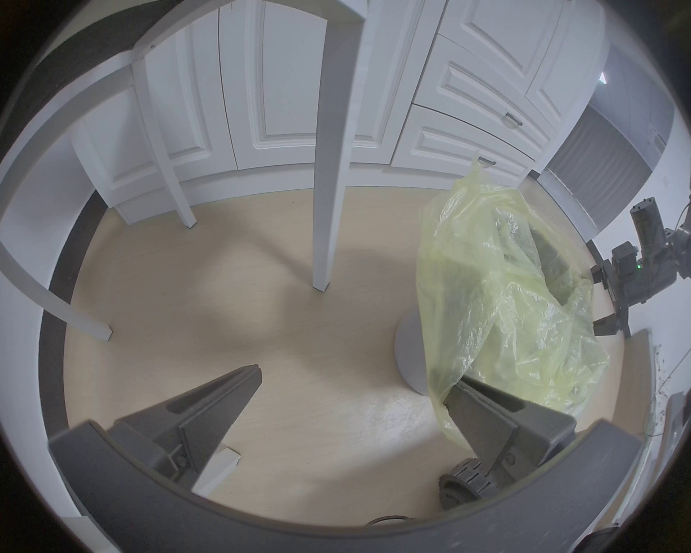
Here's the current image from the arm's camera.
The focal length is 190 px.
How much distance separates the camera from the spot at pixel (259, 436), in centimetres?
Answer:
Roughly 20.8 cm.
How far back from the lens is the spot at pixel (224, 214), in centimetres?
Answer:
Roughly 40.4 cm.
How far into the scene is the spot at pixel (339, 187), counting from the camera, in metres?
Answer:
Roughly 0.161 m.
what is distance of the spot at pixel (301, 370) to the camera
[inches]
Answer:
Roughly 10.7 in.
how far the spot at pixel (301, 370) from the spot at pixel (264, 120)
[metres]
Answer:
Roughly 0.478 m.
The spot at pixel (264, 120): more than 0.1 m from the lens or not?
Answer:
Yes.
